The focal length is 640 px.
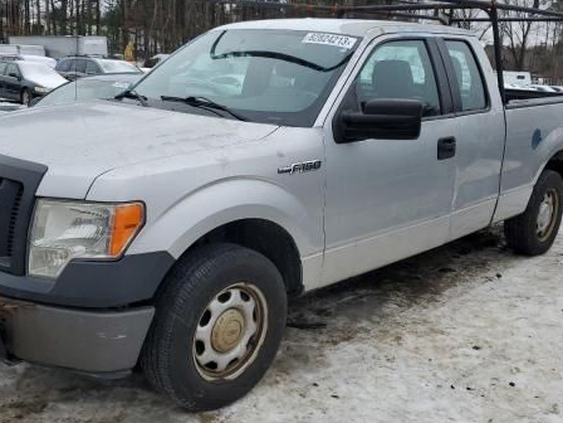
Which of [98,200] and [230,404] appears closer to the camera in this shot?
[98,200]

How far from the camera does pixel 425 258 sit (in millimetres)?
5783

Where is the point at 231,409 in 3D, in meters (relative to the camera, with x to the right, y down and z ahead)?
(-0.24, 0.96, 3.13)

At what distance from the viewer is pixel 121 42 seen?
6292 centimetres

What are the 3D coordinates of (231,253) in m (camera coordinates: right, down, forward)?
(-0.23, 0.19, 2.92)

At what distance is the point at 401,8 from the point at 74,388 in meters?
4.07

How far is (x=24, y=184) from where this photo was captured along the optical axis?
2566 millimetres

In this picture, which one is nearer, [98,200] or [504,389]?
[98,200]

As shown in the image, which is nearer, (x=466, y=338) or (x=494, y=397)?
(x=494, y=397)

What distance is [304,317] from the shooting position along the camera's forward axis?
14.1ft

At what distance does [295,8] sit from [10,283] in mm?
3235

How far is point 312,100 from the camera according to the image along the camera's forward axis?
3469 millimetres

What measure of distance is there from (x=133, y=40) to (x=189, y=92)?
197 ft

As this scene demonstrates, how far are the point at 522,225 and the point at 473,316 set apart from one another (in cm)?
154

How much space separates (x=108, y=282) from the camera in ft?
8.32

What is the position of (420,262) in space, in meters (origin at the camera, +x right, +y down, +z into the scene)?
(1.21, 0.44, 5.66)

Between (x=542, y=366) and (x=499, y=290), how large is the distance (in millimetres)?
1290

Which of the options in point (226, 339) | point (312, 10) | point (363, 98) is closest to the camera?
point (226, 339)

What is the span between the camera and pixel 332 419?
10.2 ft

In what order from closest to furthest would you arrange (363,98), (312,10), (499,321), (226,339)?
(226,339) < (363,98) < (499,321) < (312,10)

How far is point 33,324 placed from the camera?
2584mm

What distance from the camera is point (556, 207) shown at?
19.8 feet

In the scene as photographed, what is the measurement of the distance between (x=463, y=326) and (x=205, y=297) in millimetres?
2203
